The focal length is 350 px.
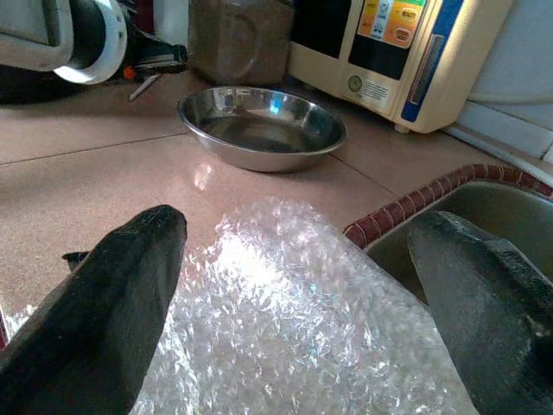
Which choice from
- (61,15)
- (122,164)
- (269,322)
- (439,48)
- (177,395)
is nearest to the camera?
(177,395)

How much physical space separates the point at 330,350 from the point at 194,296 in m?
0.061

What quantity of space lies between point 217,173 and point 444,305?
0.225 metres

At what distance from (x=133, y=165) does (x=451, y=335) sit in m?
0.257

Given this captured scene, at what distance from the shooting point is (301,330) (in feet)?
0.442

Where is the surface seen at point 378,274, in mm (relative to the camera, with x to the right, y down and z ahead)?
(46, 32, 155)

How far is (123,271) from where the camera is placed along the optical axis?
0.064 meters

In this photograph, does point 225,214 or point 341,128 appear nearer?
point 225,214

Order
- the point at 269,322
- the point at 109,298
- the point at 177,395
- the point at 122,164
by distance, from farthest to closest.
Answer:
the point at 122,164, the point at 269,322, the point at 177,395, the point at 109,298

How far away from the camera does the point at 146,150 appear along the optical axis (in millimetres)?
298

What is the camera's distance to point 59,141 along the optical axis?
0.291m

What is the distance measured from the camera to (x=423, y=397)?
11.7 cm

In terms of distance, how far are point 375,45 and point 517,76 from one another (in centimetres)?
19.2

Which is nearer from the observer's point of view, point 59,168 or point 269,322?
point 269,322

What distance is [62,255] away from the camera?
7.43 inches

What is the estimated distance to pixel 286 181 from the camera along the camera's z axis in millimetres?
288

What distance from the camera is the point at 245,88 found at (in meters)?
0.395

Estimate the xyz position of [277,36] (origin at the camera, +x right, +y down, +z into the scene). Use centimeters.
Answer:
(0.1, -19.5, 40.7)

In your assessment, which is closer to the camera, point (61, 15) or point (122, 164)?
point (61, 15)

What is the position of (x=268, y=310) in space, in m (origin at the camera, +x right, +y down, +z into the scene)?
(-0.003, 0.044, 0.142)

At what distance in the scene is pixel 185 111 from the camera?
0.329 m

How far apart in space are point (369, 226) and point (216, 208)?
0.352 ft

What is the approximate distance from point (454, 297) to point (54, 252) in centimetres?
19.7
